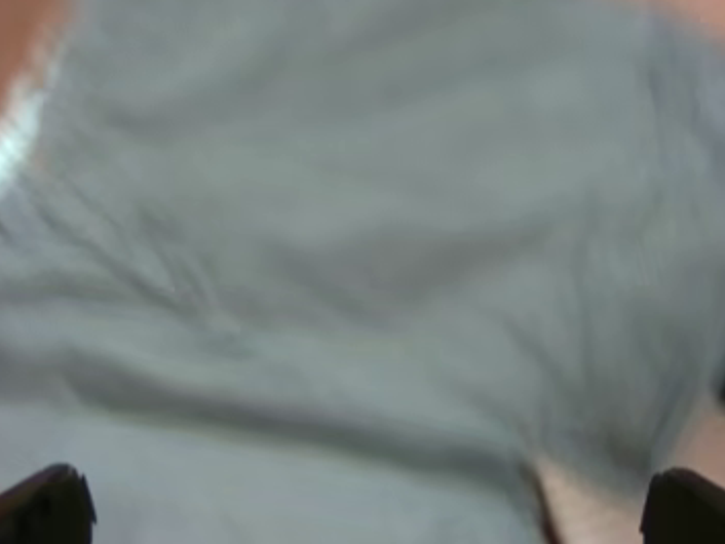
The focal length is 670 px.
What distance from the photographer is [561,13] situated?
403 millimetres

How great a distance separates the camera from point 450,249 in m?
0.42

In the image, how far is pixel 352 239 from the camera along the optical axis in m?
0.44

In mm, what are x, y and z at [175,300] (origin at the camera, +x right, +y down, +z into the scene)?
(-133, 20, 478)

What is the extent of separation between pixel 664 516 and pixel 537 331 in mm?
326

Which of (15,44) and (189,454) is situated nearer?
(189,454)

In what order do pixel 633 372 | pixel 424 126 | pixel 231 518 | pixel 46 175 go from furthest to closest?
pixel 46 175 > pixel 231 518 > pixel 424 126 > pixel 633 372

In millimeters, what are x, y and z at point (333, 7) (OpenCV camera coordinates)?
(-19, -178, 444)

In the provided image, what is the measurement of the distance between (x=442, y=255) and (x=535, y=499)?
0.16 meters

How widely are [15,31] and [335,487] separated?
424 millimetres

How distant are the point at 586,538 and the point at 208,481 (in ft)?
0.83

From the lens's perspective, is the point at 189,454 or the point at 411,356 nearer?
the point at 411,356

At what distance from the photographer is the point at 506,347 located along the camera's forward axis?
414mm

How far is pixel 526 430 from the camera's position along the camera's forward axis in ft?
1.35

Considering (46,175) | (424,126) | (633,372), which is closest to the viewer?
(633,372)

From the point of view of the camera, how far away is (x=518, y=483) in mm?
413

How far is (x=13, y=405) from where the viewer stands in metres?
0.52

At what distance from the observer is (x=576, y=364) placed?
402 mm

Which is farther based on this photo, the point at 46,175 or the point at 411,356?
the point at 46,175

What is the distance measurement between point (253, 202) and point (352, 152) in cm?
7.7

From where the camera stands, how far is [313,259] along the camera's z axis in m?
0.45

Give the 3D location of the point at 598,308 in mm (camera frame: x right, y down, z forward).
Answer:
(142, 22, 399)

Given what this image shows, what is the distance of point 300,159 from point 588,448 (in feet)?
0.85
